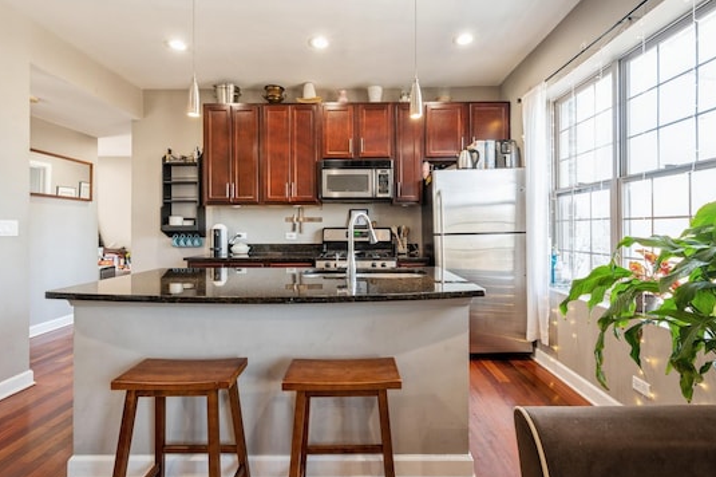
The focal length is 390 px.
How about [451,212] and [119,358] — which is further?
[451,212]

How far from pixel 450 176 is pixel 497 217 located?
1.80ft

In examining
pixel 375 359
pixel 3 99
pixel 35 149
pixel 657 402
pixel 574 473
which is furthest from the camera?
pixel 35 149

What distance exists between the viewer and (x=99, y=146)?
18.7 ft

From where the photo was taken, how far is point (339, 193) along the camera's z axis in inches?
156

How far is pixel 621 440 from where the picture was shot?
0.80m

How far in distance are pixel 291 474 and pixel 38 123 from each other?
4757mm

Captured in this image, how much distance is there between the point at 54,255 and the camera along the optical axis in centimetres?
440

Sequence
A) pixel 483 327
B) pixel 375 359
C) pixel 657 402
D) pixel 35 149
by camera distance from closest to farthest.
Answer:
1. pixel 375 359
2. pixel 657 402
3. pixel 483 327
4. pixel 35 149

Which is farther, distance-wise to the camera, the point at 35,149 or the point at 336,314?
the point at 35,149

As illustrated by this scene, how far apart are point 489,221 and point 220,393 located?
2.57 m

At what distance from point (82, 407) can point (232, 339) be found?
74 centimetres

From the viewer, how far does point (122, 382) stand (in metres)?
1.38

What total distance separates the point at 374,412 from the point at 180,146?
12.2 ft

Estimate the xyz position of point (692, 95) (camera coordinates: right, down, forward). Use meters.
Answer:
(1.66, -0.71, 1.93)

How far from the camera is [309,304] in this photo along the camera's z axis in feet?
5.42

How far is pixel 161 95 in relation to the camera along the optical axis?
4274 mm

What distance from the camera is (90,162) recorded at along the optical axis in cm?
485

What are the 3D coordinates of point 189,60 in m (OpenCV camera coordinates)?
(-1.55, -1.64, 3.54)

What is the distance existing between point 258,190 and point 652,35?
3.32 metres

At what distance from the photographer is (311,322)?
1735mm

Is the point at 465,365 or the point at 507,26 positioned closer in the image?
the point at 465,365

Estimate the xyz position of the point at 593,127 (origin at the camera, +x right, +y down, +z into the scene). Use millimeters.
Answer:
(1665, -782, 2751)
